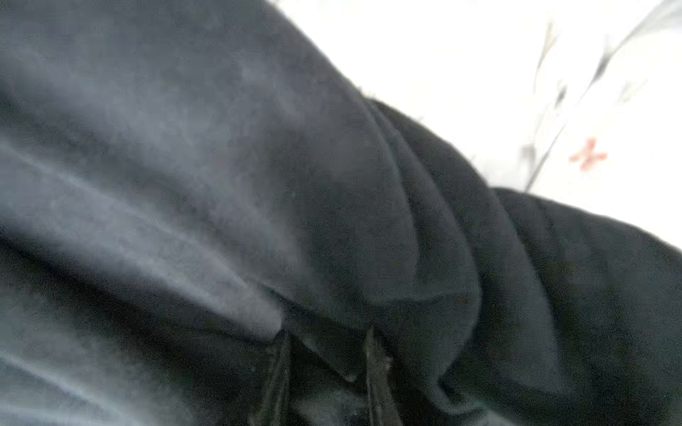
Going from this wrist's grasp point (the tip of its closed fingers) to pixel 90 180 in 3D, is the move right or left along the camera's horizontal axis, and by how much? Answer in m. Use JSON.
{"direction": "left", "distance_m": 0.065}

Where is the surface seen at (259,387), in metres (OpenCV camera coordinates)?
(-0.019, 0.046, 0.066)

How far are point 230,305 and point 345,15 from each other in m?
0.097

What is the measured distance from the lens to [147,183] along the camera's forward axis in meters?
0.069

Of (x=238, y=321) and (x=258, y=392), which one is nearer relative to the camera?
(x=258, y=392)

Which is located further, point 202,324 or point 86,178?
point 202,324

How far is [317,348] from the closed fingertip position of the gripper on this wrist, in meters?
0.010

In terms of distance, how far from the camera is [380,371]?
0.070 meters

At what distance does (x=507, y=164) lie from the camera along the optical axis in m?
0.080

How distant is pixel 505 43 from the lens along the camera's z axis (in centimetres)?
7.1

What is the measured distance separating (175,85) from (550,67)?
109 mm

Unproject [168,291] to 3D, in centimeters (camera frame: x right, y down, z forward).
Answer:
(-5.6, 2.8, 8.4)

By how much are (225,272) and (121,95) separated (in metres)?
0.056

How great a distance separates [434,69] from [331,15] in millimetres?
35

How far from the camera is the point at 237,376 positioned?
3.45 inches

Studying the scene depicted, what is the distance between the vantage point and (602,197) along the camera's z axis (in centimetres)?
8.1

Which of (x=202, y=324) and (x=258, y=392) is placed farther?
(x=202, y=324)

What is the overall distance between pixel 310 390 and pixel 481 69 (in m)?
0.117

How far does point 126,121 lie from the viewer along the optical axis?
6.4cm

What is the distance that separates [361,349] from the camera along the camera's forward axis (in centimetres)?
8.7

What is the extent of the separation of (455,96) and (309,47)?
0.157ft

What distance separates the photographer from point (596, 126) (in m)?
0.075

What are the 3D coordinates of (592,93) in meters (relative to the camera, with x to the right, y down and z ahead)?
(0.081, -0.033, 0.073)

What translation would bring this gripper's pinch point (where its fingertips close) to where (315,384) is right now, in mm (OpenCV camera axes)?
(-4, 11, -6)
